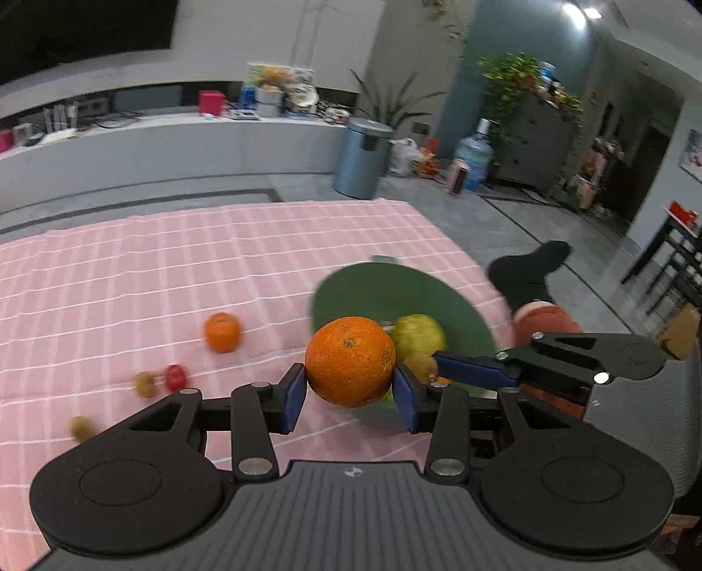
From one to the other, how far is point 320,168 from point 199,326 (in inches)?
66.02

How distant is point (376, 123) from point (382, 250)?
1.27 metres

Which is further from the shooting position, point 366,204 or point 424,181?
point 424,181

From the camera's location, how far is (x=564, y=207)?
3102mm

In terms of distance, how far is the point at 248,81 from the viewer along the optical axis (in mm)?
1485

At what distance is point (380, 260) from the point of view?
380 millimetres

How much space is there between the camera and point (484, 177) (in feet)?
7.65

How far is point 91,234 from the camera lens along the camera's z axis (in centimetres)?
41.3

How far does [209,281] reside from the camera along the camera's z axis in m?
0.41

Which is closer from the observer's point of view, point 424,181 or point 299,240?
point 299,240

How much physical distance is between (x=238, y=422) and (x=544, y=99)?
3.17 meters

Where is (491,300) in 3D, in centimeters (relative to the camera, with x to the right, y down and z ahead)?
(23.7, 1.0, 52.3)

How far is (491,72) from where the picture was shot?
77.57 inches

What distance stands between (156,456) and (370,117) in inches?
88.99

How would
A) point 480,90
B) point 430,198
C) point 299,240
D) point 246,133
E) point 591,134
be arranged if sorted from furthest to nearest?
point 591,134, point 480,90, point 430,198, point 246,133, point 299,240

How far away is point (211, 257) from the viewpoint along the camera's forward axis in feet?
1.45

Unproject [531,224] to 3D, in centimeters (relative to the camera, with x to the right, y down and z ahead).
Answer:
(137.9, -53.9, 220.8)

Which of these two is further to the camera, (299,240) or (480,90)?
(480,90)

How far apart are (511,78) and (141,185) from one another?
2.70 m

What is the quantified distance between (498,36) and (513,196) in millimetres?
1476

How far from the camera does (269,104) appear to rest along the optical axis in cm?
154.5

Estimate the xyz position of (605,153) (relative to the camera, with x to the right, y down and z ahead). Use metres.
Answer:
(3.655, -2.023, 3.325)

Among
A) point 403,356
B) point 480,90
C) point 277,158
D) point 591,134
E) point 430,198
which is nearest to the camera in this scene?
point 403,356
